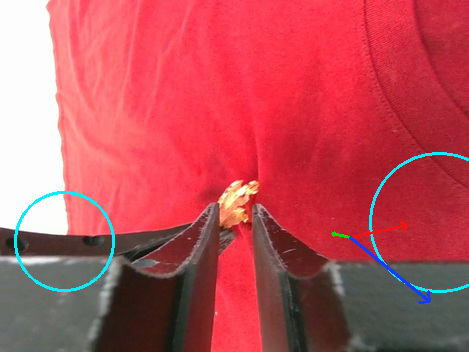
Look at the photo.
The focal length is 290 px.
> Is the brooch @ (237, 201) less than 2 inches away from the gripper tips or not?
Yes
